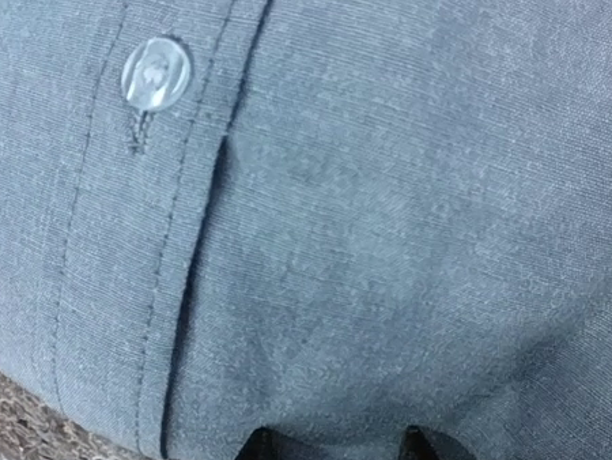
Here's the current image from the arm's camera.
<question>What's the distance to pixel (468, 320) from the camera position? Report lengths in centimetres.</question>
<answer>approximately 8.6cm</answer>
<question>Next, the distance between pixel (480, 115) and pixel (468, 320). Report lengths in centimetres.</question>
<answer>approximately 4.0cm</answer>
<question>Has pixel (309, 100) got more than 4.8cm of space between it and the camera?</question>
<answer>yes</answer>
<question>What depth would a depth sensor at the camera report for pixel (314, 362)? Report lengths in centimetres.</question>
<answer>approximately 9.3cm</answer>
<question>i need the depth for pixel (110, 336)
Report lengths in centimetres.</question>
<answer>approximately 10.3cm</answer>
